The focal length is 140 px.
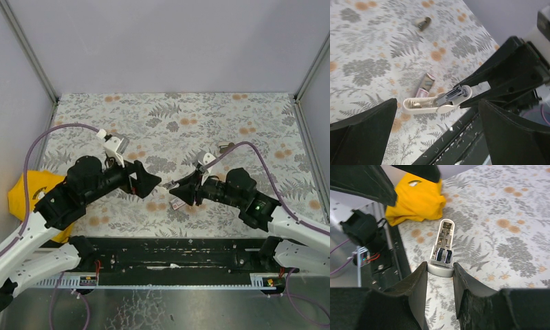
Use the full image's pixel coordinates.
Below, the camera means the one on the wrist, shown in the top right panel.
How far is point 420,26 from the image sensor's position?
53.1 centimetres

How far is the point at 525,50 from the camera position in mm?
188

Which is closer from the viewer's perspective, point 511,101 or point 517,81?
point 517,81

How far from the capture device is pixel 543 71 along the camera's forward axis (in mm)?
168

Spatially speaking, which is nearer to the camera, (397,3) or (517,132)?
(517,132)

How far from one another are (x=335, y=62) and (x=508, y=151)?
45.7 centimetres

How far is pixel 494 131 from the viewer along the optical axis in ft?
0.352

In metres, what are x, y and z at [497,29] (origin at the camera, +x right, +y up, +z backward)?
(0.311, 0.286, -0.735)

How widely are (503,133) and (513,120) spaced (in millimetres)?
12

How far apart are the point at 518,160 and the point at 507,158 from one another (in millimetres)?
12

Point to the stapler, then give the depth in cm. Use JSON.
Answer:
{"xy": [437, 100], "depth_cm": 22.4}

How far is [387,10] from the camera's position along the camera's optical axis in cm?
51.3

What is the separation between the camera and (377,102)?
0.383 meters

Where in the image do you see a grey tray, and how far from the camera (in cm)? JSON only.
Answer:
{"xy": [425, 84], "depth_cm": 46.0}

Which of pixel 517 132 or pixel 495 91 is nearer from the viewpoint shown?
pixel 517 132

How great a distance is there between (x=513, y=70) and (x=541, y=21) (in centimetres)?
7.1

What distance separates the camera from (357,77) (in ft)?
1.268

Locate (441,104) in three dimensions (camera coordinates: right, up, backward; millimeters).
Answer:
(3, -35, -219)

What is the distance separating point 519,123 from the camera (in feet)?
0.268
